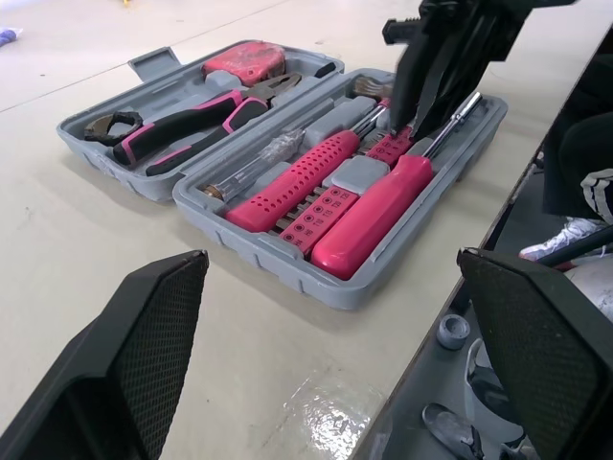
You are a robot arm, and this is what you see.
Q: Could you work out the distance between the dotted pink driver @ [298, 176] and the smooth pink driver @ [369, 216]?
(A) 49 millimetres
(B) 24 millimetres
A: (A) 49 millimetres
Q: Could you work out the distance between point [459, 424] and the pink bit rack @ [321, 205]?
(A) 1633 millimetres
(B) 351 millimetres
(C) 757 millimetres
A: (C) 757 millimetres
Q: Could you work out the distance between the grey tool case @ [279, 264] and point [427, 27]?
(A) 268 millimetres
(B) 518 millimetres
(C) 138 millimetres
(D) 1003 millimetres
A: (C) 138 millimetres
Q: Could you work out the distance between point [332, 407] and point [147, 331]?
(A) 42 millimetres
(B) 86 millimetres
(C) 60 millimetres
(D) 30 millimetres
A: (B) 86 millimetres
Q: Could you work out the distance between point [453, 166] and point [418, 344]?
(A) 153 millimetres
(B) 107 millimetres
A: (B) 107 millimetres
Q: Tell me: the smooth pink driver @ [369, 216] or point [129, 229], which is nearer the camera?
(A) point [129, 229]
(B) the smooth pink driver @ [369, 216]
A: (B) the smooth pink driver @ [369, 216]
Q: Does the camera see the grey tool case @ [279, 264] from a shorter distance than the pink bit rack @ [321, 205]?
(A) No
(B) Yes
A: (B) Yes
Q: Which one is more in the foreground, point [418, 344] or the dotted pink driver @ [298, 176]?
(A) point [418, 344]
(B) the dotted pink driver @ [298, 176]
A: (A) point [418, 344]
